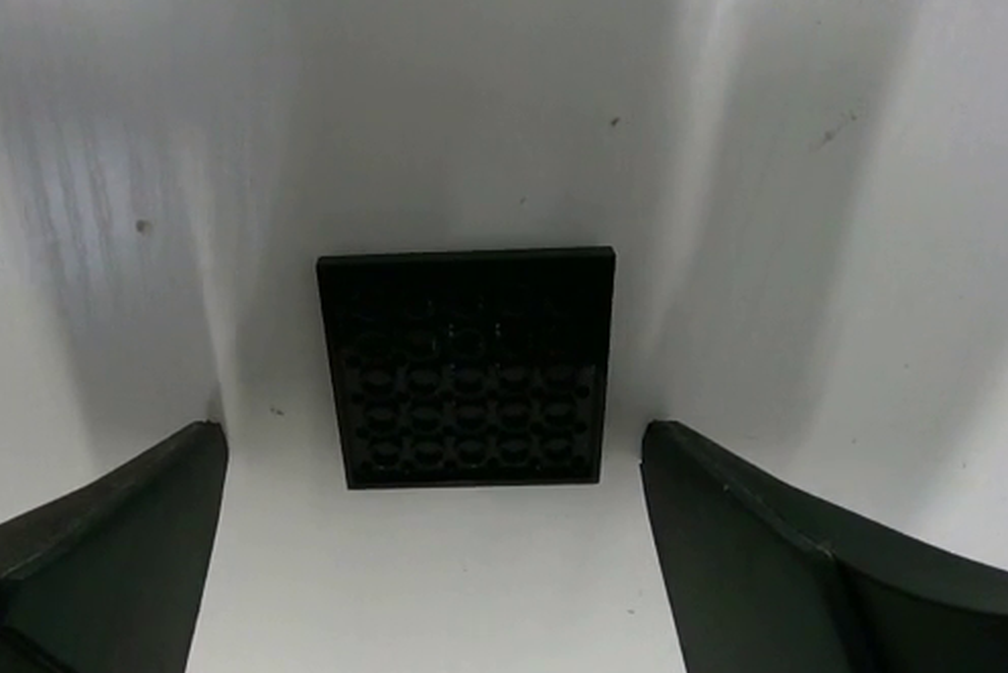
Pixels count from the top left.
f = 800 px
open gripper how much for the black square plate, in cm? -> ~4.8 centimetres
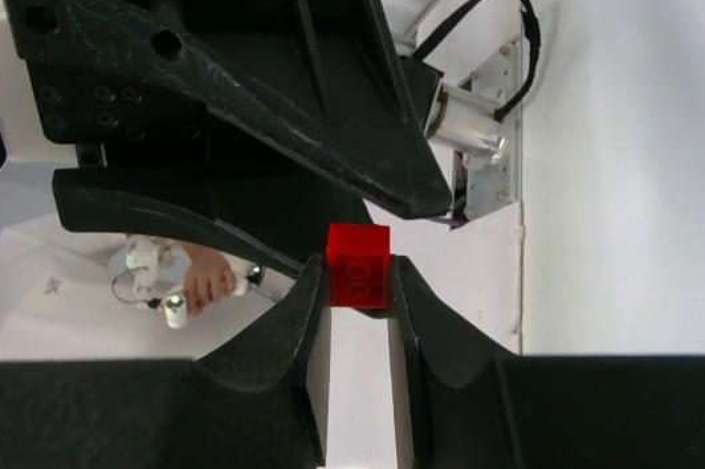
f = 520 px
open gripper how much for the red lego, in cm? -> ~1.5 centimetres
